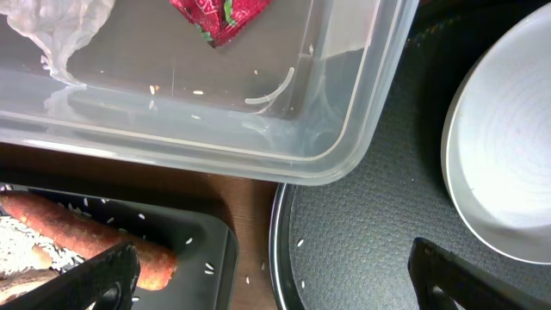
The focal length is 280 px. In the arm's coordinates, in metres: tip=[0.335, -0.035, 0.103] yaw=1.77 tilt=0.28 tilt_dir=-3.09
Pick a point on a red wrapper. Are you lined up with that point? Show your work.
Red wrapper: at (220, 16)
Spot straight below the gripper: (268, 174)
Gap right in the image ≈ -0.029 m
Gap up in the image ≈ 0.101 m
Image right, in the arm's axes = (cos(yaw), sin(yaw)) = (cos(1.77), sin(1.77)) = (-0.198, 0.980)
Image up, in the arm's axes = (-sin(yaw), cos(yaw)) = (-0.980, -0.198)
Move = gap right · image right + gap up · image up = -0.029 · (-0.198, 0.980) + 0.101 · (-0.980, -0.198) = (-0.093, -0.048) m
Goal = tip + move = (0.335, -0.035) + (-0.093, -0.048) = (0.242, -0.083) m
Length of the move = √((-0.093)² + (-0.048)²) = 0.105 m
Lined up (within 0.02 m)? 0.105 ≥ 0.02, so no
